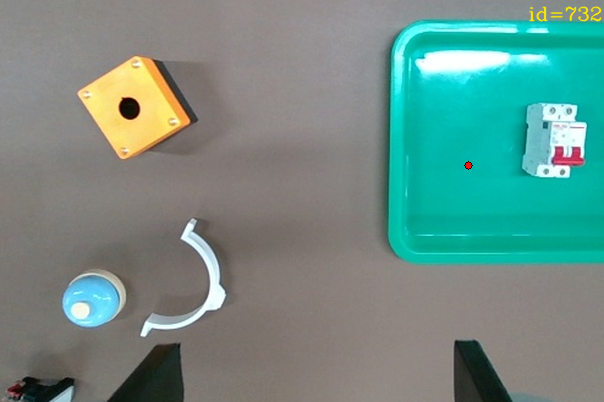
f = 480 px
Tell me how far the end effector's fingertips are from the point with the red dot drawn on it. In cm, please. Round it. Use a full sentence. The Euclidean distance from the gripper fingertips to the point with the red dot drawn on it is 41cm.
